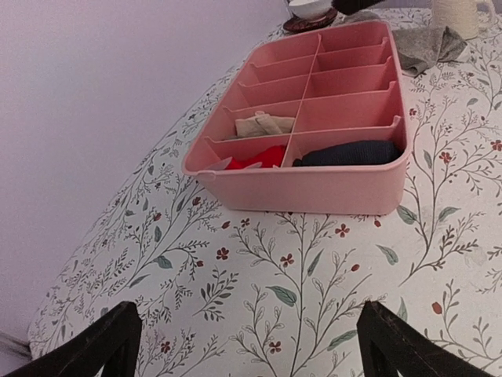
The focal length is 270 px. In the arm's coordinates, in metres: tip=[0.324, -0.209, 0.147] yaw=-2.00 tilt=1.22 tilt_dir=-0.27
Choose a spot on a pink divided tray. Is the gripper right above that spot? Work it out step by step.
Pink divided tray: pixel (333, 78)
Going straight down, the gripper lands at: (320, 351)
Error right in the image: about 0.084 m
Error up in the image: about 0.285 m
Image right, in the arm's axes = (cos(yaw), sin(yaw)) = (cos(-2.00), sin(-2.00)) = (-0.416, -0.909)
Image up, in the arm's axes = (-sin(yaw), cos(yaw)) = (0.909, -0.416)
Move = error right * image right + error up * image up = 0.084 * (-0.416, -0.909) + 0.285 * (0.909, -0.416) = (0.224, -0.195) m
Goal = tip + move = (0.324, -0.209) + (0.224, -0.195) = (0.548, -0.404) m
Length of the move = sqrt(0.224^2 + (-0.195)^2) = 0.297 m
Lined up (within 0.02 m)? 0.297 >= 0.02, so no
